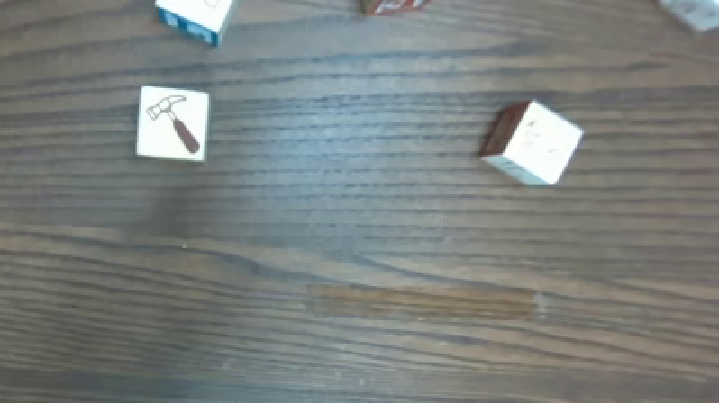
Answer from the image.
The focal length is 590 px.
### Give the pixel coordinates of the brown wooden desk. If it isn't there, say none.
column 355, row 301

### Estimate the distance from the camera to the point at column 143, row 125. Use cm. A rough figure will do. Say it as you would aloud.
twenty-five centimetres

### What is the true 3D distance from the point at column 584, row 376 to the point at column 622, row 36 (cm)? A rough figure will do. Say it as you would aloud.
nineteen centimetres

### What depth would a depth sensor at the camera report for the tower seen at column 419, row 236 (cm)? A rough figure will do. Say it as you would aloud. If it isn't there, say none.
none

